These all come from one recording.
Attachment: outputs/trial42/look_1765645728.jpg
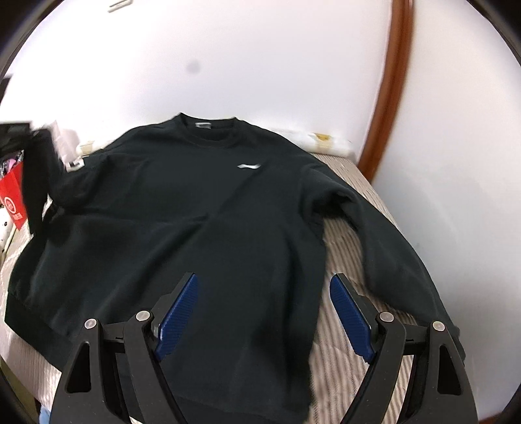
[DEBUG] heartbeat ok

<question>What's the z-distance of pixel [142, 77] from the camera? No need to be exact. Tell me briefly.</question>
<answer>Close to 36cm.</answer>
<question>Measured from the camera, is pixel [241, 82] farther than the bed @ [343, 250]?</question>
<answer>yes</answer>
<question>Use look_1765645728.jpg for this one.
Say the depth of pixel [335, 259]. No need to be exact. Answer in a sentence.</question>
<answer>That's 26cm.</answer>
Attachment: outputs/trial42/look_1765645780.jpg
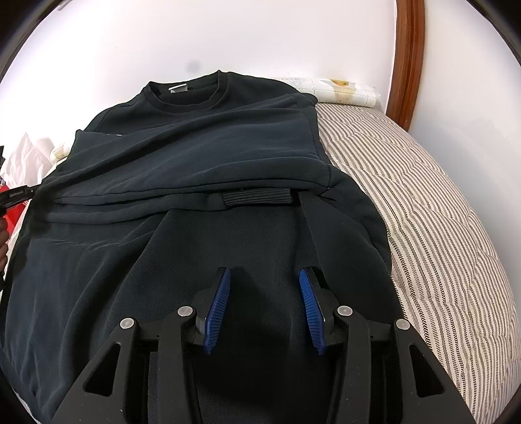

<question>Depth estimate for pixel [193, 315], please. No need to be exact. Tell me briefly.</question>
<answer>Maybe 7cm.</answer>
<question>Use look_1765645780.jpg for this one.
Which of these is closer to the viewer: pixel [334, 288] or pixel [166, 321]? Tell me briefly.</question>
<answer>pixel [166, 321]</answer>
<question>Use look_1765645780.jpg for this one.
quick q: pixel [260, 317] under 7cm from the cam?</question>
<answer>no</answer>
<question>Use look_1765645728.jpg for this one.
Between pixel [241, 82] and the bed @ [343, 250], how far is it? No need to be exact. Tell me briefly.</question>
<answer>Best guess: 45cm.</answer>
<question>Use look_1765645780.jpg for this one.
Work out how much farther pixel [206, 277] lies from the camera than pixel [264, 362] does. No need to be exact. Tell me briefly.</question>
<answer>Approximately 3cm.</answer>
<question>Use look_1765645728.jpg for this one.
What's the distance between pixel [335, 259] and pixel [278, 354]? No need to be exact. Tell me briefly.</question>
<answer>About 15cm, straight-line.</answer>
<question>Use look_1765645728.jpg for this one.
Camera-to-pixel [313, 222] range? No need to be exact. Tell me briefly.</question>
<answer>Maybe 29cm.</answer>
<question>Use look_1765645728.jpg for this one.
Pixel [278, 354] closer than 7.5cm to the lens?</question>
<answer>no</answer>
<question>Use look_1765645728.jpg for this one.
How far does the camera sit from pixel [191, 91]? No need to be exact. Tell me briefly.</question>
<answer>About 42cm.</answer>
